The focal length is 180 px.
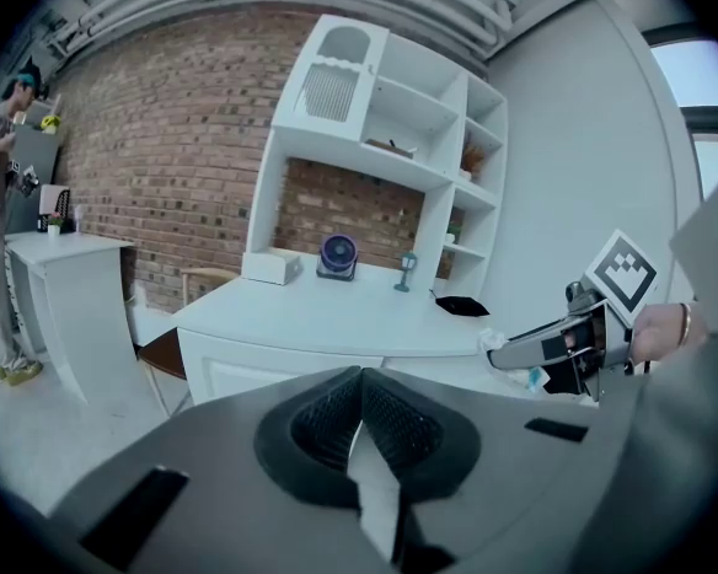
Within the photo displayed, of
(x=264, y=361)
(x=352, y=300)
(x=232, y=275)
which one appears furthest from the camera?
(x=232, y=275)

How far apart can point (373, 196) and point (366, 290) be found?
1.654ft

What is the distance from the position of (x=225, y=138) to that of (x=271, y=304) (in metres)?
0.920

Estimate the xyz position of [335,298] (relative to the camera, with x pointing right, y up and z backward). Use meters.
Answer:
(-0.073, -0.034, -0.560)

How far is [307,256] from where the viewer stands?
85.3cm

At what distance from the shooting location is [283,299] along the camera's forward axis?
45.7cm

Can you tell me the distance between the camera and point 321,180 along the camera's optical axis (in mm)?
806

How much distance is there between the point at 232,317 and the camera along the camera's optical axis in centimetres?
31.4

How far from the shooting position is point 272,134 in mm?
467

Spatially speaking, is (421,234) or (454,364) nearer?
(454,364)

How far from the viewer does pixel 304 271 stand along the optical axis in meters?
0.809

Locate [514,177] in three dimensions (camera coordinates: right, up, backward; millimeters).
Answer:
(866, 598, -752)

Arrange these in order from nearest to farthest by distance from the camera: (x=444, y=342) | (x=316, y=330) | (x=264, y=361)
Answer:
(x=264, y=361)
(x=316, y=330)
(x=444, y=342)

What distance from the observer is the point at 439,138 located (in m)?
0.707

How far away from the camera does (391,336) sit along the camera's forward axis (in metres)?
0.393

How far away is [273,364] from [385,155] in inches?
27.62

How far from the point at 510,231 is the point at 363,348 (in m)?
1.007

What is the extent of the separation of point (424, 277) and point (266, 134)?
1023 mm

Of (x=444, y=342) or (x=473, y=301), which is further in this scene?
(x=473, y=301)

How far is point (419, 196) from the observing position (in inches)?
36.77

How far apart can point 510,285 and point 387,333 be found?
806 mm

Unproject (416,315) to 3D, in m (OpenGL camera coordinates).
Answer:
(0.177, -0.089, -0.563)

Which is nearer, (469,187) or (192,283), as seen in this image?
(469,187)
